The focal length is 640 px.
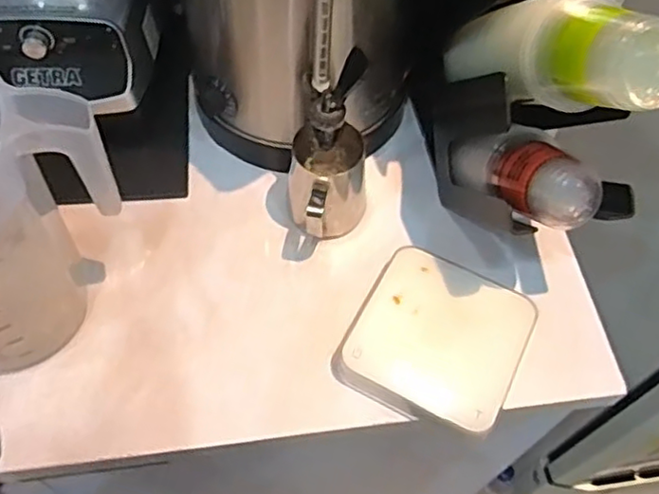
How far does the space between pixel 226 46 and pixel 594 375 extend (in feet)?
1.713

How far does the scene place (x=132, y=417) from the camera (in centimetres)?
61.3

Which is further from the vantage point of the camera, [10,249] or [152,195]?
[152,195]

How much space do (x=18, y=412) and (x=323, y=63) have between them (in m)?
0.428

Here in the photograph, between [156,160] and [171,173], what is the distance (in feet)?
0.074

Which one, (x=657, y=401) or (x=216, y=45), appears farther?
(x=657, y=401)

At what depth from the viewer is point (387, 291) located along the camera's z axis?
2.131 feet

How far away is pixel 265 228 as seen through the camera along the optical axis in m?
0.728

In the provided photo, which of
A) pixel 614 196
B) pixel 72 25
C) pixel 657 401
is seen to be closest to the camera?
pixel 614 196

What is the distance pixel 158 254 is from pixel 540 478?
894 millimetres

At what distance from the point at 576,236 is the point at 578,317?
25.5cm

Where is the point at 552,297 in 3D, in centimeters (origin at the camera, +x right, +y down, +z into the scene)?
(24.4, 5.5, 69.3)

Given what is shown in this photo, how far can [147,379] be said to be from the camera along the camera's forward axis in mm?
632

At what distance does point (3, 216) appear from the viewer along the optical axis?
1.532ft

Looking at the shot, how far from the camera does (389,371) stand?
61.1cm

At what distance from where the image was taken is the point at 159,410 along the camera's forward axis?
0.617m

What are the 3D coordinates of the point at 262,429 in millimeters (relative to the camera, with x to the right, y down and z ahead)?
(-62, 170, 605)

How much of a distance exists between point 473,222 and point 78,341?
44.8 centimetres

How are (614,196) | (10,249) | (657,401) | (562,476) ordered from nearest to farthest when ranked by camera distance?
(10,249) < (614,196) < (657,401) < (562,476)

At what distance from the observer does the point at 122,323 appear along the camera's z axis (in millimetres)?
659

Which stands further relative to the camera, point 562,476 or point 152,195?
point 562,476

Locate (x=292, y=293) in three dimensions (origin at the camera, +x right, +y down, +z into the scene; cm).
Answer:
(-3.9, 4.9, 68.6)

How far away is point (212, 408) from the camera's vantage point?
24.27 inches
